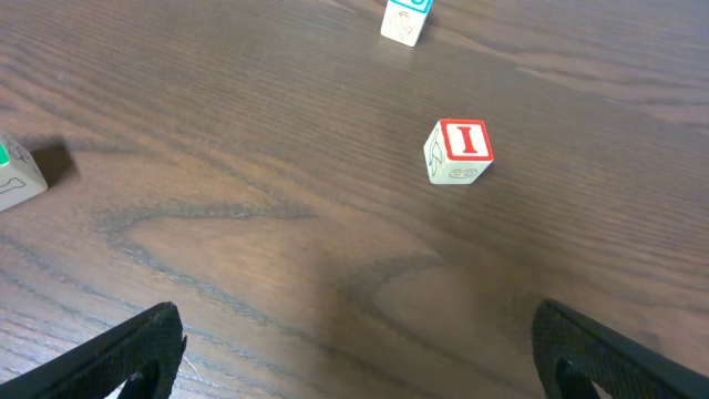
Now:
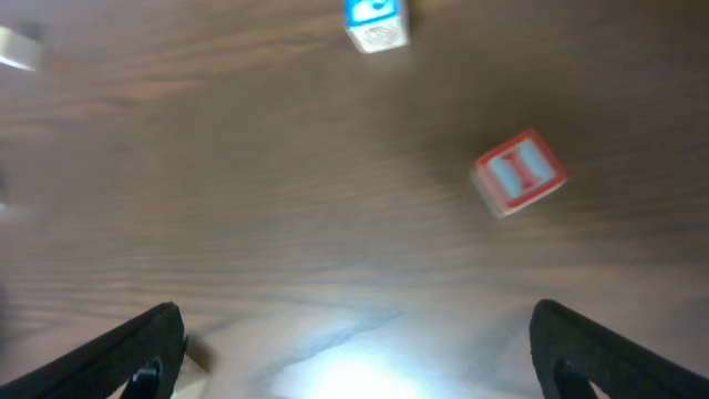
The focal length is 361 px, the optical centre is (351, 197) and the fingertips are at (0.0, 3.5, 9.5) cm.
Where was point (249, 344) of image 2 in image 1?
[130, 178]
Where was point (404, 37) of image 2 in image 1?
[415, 39]
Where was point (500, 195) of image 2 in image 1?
[446, 148]
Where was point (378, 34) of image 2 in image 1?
[401, 23]
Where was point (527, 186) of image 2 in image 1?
[466, 152]
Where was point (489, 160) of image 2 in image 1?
[448, 123]
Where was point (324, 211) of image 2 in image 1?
[286, 109]
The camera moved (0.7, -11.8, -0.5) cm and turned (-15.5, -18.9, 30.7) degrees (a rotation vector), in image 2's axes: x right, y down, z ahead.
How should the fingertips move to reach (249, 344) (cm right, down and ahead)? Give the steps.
In image 1: (130, 178)
Lens distortion: small
Corrected for the turn = (130, 178) rotated by (15.5, 18.9, -30.7) degrees = (259, 165)
Shift in y = 165 - 344 = -179 px
Pixels from centre = 165 - 197 = -32 px
Depth = (focal length * move down - pixels from centre * move ahead) / shift = (361 * (-11.8) - (-32) * (-0.5)) / (-179) = (-4259.8 - 16) / (-179) = -4275.8 / (-179) = 23.9 cm
Right of the camera = (x - centre x) * depth / focal length = (249 - 351) * 23.9 / 361 = -6.8 cm
Down from the camera = (y - centre y) * depth / focal length = (344 - 197) * 23.9 / 361 = 9.7 cm
Offset = (right, down, depth) - fingertips = (-6.8, 9.7, 23.9) - (0.0, 3.5, 9.5) = (-6.8, 6.2, 14.4) cm
Would closing now pinch that exact spot? no
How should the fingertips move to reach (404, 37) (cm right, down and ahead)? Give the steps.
In image 1: (415, 39)
Lens distortion: small
Corrected for the turn = (415, 39) rotated by (15.5, 18.9, -30.7) degrees = (418, -165)
Shift in y = -165 - 37 = -202 px
Pixels from centre = -165 - 197 = -362 px
Depth = (focal length * move down - pixels from centre * move ahead) / shift = (361 * (-11.8) - (-362) * (-0.5)) / (-202) = (-4259.8 - 181) / (-202) = -4440.8 / (-202) = 22.0 cm
Right of the camera ~ 3.3 cm
Down from the camera ~ -9.9 cm
Offset = (right, down, depth) - fingertips = (3.3, -9.9, 22.0) - (0.0, 3.5, 9.5) = (3.3, -13.4, 12.5) cm
Would closing now pinch that exact spot? no
